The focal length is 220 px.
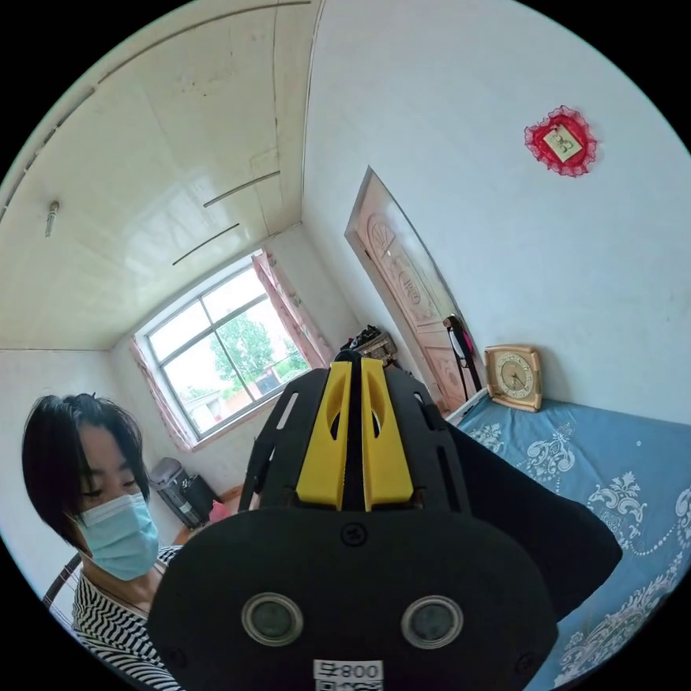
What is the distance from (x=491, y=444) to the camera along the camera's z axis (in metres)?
1.335

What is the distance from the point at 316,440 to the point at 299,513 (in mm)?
28

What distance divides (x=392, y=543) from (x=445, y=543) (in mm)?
13

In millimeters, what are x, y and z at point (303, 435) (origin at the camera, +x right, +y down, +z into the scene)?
(-15, 31, 73)

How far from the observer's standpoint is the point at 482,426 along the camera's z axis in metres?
1.624

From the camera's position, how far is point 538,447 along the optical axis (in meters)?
1.017

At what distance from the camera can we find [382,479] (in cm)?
5.9

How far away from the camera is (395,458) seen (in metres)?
0.065

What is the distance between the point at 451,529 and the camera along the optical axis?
0.129 ft

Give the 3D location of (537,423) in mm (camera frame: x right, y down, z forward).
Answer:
(1420, 547, 1184)

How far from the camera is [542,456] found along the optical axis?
928 millimetres

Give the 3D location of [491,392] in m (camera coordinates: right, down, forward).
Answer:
(1.412, 0.435, 1.817)

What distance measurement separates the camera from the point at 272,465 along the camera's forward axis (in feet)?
0.205

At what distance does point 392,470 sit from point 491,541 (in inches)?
1.46

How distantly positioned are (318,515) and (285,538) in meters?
0.010

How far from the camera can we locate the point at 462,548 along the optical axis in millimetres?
35

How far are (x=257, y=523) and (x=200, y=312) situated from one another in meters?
5.008

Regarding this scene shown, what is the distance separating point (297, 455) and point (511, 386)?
212.8 cm
